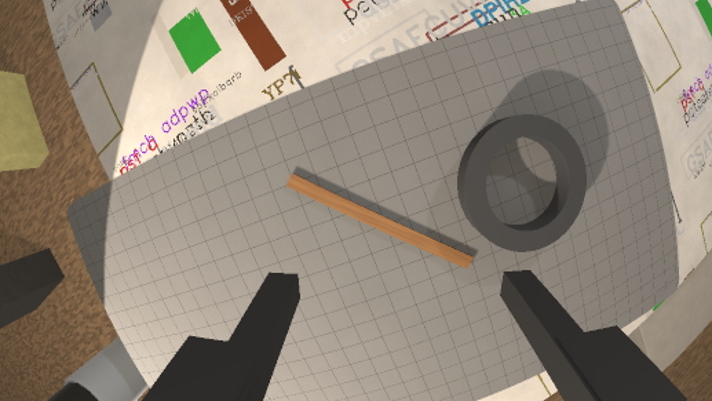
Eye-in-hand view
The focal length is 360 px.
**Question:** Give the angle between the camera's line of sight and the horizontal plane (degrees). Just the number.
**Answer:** 81

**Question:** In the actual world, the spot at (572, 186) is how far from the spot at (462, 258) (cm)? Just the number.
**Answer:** 11.1

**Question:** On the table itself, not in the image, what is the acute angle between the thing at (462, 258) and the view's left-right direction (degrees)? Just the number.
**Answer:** 25

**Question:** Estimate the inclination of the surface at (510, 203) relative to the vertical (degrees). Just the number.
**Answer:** 90

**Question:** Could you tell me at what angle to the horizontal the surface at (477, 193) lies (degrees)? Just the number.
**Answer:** 0

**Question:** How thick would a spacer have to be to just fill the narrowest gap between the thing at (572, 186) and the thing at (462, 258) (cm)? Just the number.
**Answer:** 2.0

